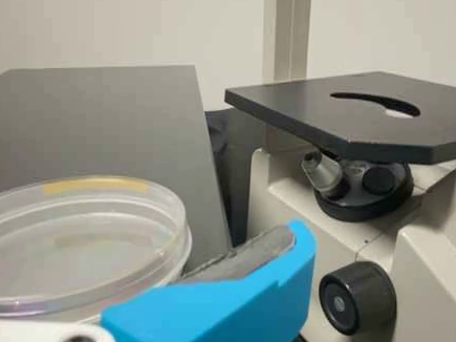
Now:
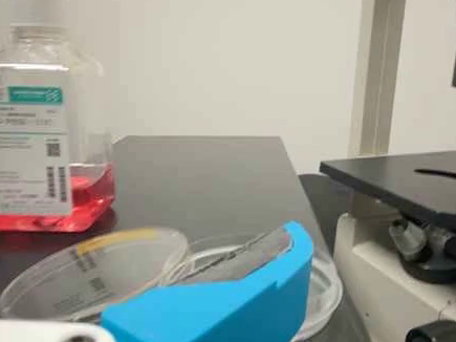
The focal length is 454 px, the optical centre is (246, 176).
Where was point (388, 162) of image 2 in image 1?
[305, 87]
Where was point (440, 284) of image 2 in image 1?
[357, 222]
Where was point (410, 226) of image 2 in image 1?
[324, 159]
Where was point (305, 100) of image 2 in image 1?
[227, 25]
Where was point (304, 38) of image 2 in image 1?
out of view
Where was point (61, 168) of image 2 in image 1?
out of view
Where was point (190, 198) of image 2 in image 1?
[61, 141]
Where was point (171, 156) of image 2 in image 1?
[55, 92]
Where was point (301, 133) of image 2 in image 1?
[225, 63]
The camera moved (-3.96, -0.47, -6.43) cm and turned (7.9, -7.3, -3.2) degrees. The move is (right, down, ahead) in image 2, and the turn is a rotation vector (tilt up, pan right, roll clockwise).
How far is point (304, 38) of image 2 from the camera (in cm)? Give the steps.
Match in image 1: out of view, so can't triangulate
Depth ≈ 106.7 cm
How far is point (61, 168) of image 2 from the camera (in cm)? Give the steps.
Match in image 1: out of view, so can't triangulate
Depth ≈ 32.3 cm
